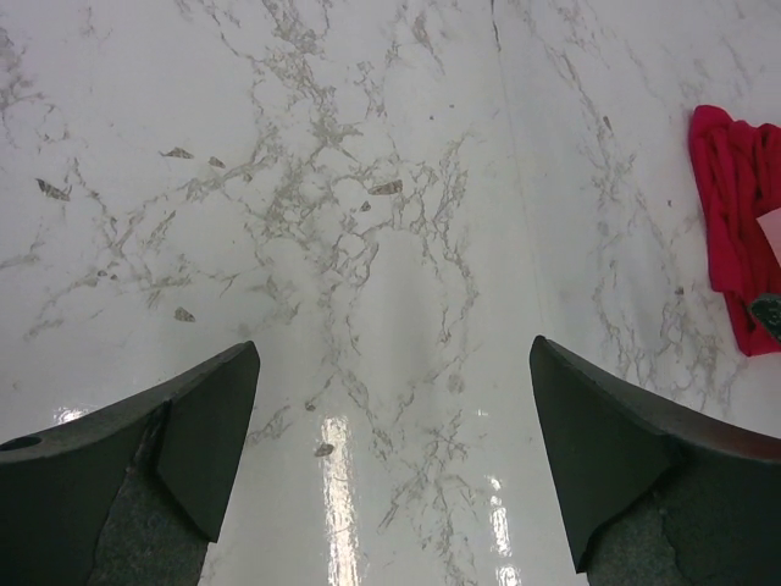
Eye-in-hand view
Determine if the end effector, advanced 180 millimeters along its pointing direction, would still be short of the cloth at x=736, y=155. yep
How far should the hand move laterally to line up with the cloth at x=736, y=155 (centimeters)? right: 31 centimeters
